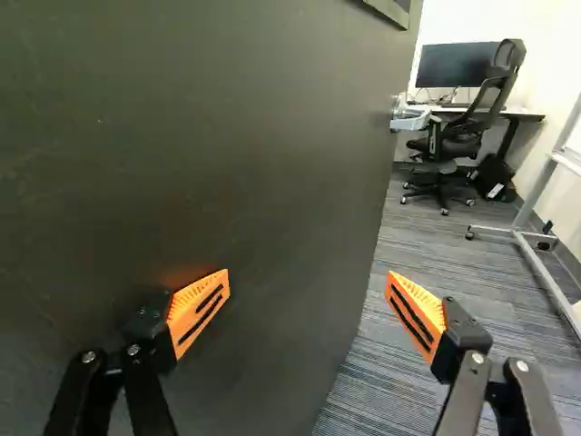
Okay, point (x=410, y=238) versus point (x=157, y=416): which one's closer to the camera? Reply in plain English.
I'd say point (x=157, y=416).
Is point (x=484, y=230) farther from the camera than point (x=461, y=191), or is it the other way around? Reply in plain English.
That would be point (x=461, y=191).
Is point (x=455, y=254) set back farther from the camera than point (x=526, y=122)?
Nope.
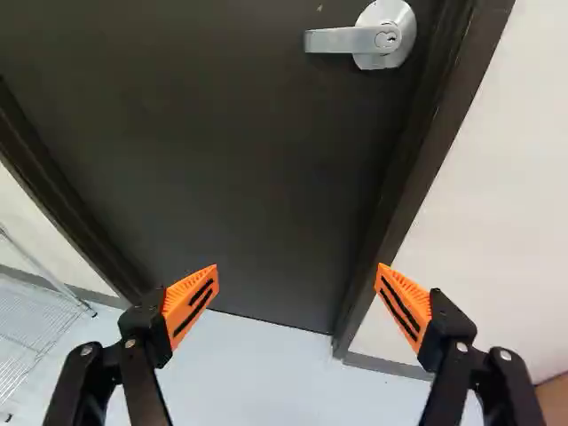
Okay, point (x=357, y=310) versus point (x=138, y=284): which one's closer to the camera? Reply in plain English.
I'd say point (x=357, y=310).
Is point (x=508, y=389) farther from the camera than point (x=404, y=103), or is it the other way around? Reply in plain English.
That would be point (x=404, y=103).
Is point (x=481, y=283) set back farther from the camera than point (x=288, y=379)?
Nope.
